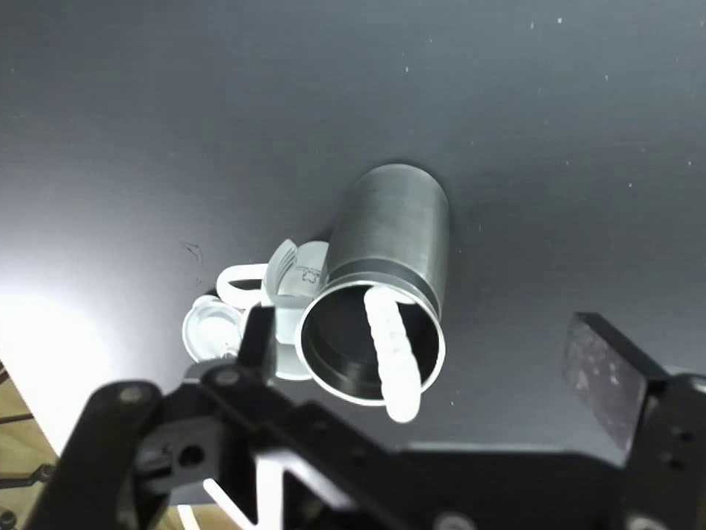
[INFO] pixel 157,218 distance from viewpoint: 55.6 cm
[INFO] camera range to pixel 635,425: 13.1 cm
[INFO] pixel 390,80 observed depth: 46.9 cm
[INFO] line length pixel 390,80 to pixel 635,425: 39.3 cm
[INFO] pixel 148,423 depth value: 9.8 cm
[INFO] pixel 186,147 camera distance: 51.8 cm
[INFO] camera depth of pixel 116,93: 50.5 cm
